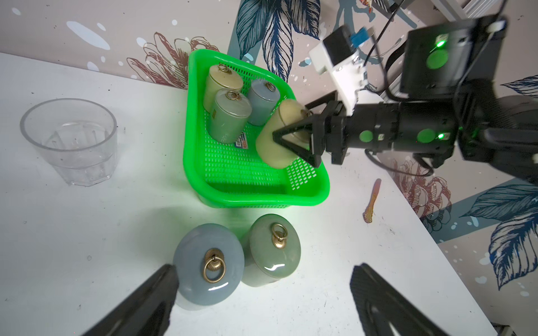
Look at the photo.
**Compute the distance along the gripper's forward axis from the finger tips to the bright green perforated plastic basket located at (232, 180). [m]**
0.269

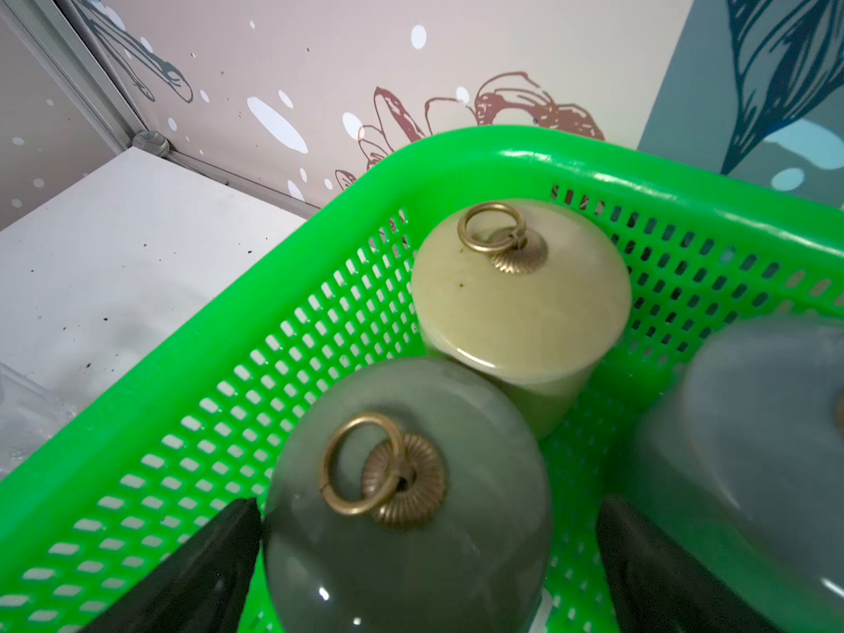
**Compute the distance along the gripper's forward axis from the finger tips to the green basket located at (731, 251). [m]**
0.075

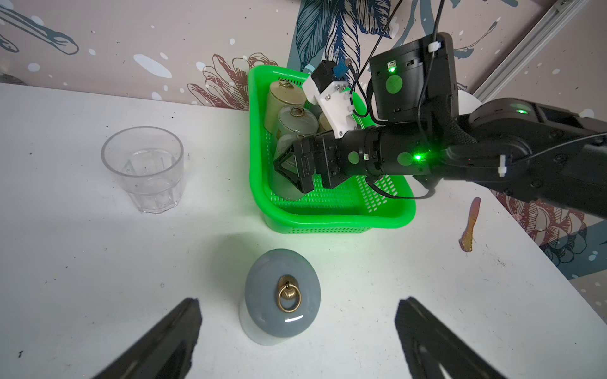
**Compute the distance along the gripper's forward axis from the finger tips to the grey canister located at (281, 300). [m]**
0.070

